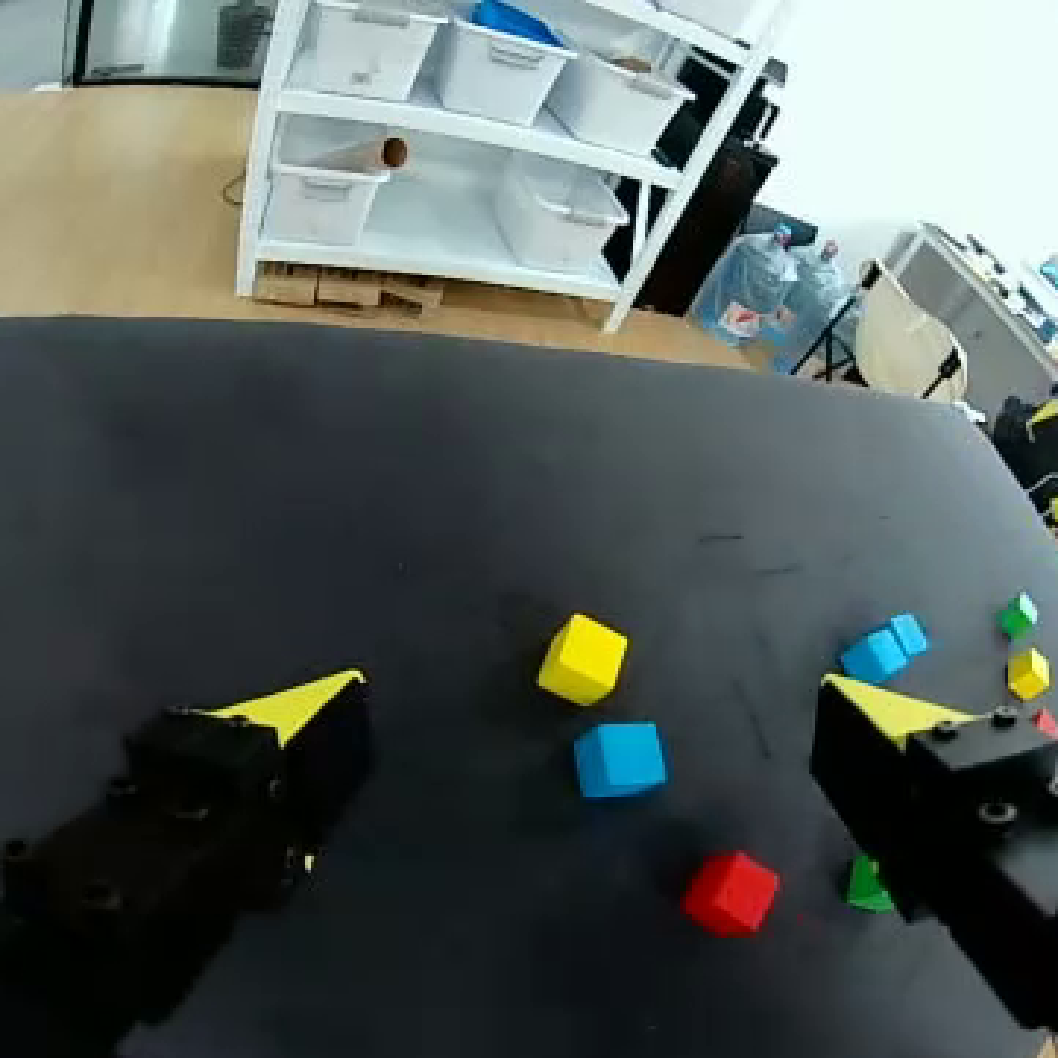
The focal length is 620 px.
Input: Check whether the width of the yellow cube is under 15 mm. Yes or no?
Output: no
